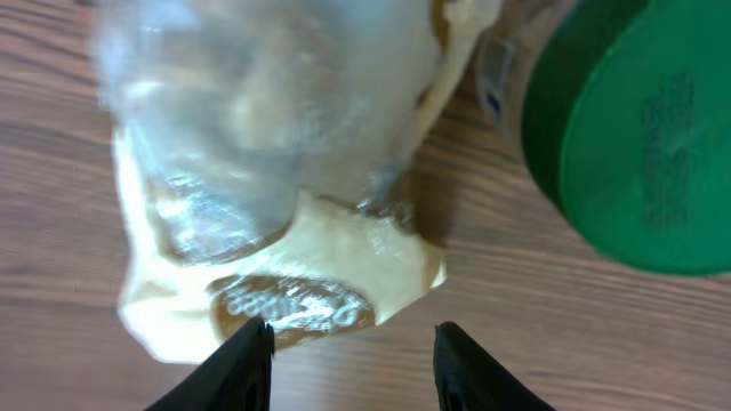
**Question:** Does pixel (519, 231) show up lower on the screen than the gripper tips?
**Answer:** No.

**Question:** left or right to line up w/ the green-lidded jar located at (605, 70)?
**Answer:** Right.

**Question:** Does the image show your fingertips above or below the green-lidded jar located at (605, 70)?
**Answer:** Below.

